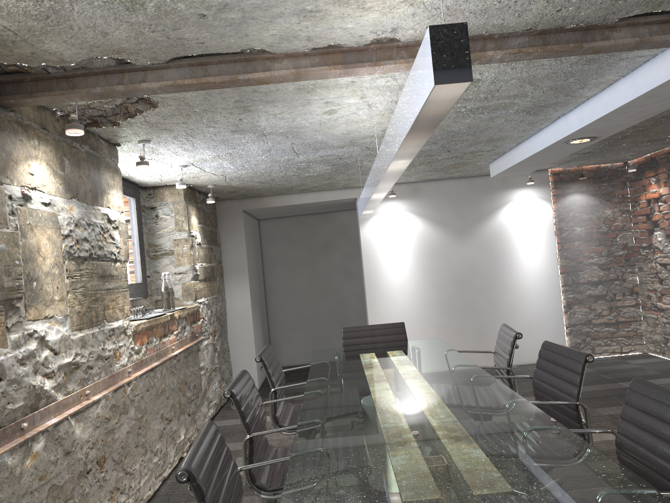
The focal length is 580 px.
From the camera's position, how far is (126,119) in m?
2.98

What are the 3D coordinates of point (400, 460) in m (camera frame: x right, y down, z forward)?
(0.20, 0.63, 1.74)

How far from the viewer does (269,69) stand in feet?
7.51

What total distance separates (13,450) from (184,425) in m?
2.33

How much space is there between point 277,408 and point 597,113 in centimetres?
252

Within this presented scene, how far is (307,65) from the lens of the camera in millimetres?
2287

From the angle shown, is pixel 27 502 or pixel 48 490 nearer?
pixel 27 502

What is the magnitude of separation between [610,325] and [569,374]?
10.6 ft

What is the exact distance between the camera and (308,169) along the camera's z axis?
16.5 ft

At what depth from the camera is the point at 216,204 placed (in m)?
6.51

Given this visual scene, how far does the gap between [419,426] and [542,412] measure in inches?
17.9

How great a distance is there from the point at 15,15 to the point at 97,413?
1.92 meters

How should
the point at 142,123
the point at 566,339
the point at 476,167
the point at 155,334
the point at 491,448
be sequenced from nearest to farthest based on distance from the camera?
the point at 491,448, the point at 142,123, the point at 155,334, the point at 476,167, the point at 566,339

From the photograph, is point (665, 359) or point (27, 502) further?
point (665, 359)

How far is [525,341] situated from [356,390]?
4276 millimetres

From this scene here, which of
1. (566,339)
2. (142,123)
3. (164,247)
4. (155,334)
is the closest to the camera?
(142,123)

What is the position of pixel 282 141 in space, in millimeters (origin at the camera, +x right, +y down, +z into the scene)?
(-344, -724, 3835)

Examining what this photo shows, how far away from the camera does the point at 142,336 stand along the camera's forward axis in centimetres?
361

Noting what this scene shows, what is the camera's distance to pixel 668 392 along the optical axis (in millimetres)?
1758

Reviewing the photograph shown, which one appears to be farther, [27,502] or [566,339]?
[566,339]

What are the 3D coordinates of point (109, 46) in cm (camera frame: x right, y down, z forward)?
(-79, -72, 204)

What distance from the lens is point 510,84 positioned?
299 centimetres

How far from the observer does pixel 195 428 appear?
4698mm
